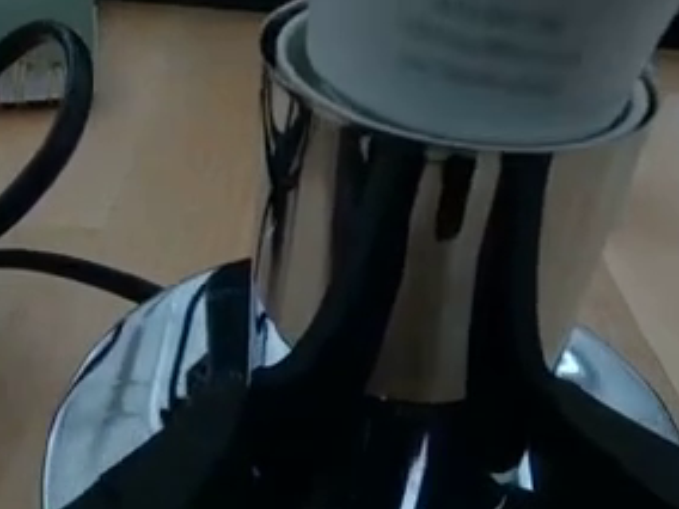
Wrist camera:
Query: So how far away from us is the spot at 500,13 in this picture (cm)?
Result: 7.5 centimeters.
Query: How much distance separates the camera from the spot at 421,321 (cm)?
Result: 9.1 centimeters.
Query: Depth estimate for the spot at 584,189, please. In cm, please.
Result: 8.7 centimeters.
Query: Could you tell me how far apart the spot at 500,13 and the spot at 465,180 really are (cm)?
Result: 1.7 centimeters.
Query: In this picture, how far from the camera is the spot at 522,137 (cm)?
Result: 8.2 centimeters.
